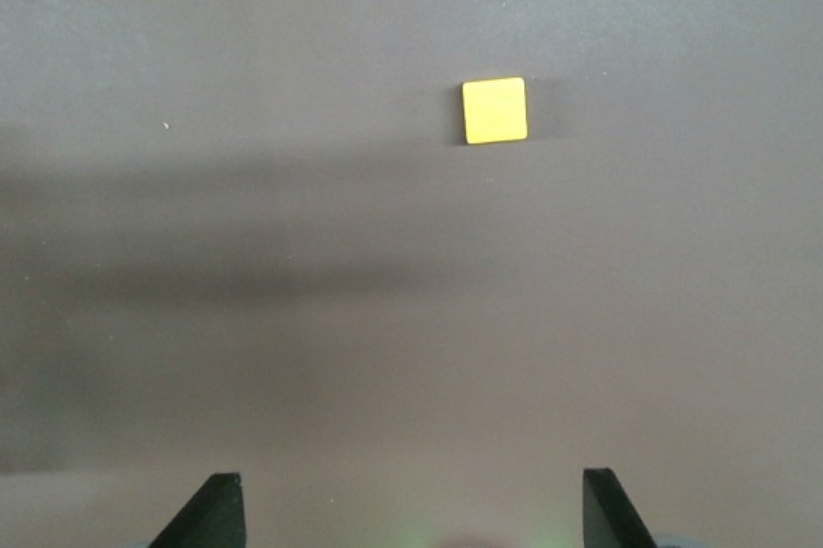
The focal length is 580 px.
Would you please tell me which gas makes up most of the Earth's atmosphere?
Nitrogen
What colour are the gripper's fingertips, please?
Black or very dark
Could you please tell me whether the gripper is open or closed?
The gripper is open, with its two fingers spread well apart.
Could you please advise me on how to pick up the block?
Centre the open gripper over the block, line the fingers up with two opposite sides, and close gently.
how much do we translate the arm in the plane normal to the approach direction to target the block at (x=493, y=111)
Answer in inches.
Right: 1.9 in and up: 6.1 in.
